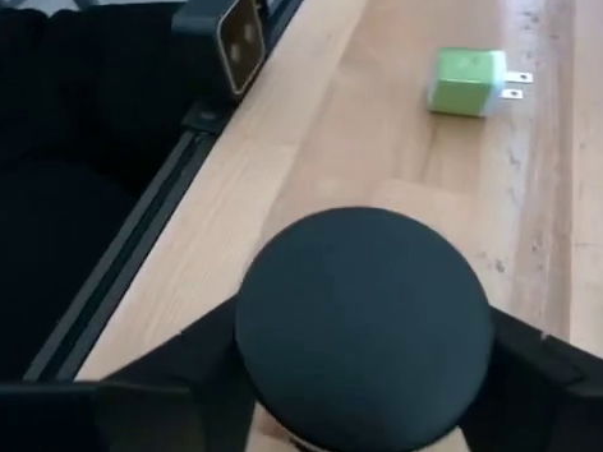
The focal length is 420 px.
the surface at column 210, row 420 camera distance (mm): 63
the surface at column 92, row 328 z distance from camera (mm): 172
camera range to the surface at column 308, row 184 (mm): 210
lens-to-surface at column 385, row 180 distance (mm): 211
spatial distance the surface at column 92, row 328 to the surface at column 511, row 173 (mm): 212
closest between the surface at column 192, row 344 and the surface at column 511, row 173: surface at column 192, row 344
